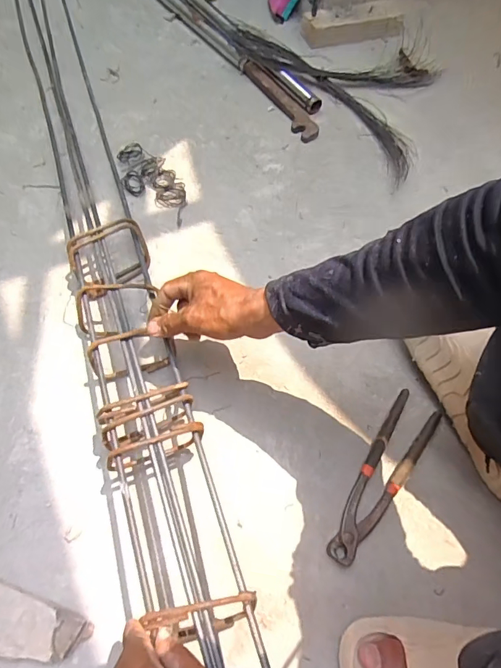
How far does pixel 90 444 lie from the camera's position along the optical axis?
1.676ft

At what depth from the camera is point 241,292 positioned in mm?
444

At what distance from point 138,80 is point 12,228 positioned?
0.38 metres

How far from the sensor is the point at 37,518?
468mm

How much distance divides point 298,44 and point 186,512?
85.1cm

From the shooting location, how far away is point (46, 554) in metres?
0.45

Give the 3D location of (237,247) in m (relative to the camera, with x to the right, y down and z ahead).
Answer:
(-0.020, -0.127, 0.659)

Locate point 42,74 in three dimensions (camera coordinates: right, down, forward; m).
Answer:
(-0.379, -0.473, 0.804)

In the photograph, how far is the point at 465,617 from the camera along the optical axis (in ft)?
1.55

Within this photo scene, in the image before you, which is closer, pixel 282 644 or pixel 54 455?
pixel 282 644

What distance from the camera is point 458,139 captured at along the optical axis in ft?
2.56

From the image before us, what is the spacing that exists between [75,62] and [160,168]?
0.32 metres

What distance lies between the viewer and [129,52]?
2.803 feet

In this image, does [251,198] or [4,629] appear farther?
[251,198]

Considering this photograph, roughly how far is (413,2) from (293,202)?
0.66 metres

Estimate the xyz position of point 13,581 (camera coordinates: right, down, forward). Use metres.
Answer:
(-0.239, 0.250, 0.435)

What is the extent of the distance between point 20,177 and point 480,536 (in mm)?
807

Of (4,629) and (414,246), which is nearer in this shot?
(414,246)

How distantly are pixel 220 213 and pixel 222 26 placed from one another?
44.0cm

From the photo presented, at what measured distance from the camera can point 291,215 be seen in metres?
0.69

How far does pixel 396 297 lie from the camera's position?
34.6 cm

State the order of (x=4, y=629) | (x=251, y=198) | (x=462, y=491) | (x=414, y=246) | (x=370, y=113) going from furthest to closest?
(x=370, y=113)
(x=251, y=198)
(x=462, y=491)
(x=4, y=629)
(x=414, y=246)

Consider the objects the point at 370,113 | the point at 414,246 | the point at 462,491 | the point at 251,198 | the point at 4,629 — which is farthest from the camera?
the point at 370,113
